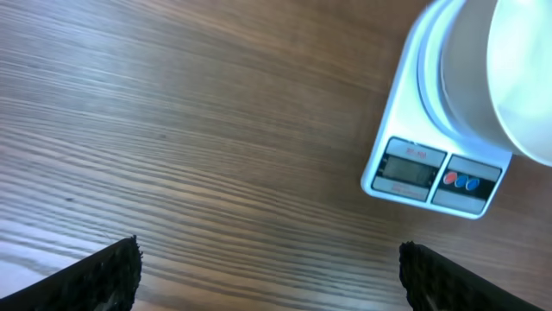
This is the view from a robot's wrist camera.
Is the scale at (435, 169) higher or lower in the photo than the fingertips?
higher
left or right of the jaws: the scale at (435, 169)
right
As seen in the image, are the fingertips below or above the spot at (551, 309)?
above
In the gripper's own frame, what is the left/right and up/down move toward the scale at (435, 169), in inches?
6.3in to the right; 2.4in down
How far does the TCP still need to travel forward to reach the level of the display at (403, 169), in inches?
approx. 6.6in
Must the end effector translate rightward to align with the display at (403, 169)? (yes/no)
yes
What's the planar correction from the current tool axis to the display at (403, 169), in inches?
4.9in to the right; 2.3in down
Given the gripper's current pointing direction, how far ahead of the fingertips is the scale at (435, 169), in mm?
approx. 173mm
